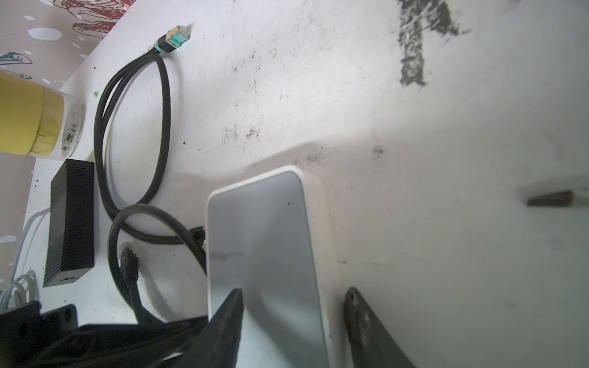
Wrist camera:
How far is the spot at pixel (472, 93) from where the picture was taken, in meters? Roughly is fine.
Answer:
0.08 meters.
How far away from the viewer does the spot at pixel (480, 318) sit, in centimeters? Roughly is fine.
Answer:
I'd say 7 centimeters.
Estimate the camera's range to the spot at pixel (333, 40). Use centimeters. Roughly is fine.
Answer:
Depth: 12 centimeters.
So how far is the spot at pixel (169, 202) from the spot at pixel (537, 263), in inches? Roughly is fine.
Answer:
My estimate is 9 inches.
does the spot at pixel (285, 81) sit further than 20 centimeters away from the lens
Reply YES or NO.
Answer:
NO
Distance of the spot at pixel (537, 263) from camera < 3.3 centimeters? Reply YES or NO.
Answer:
NO
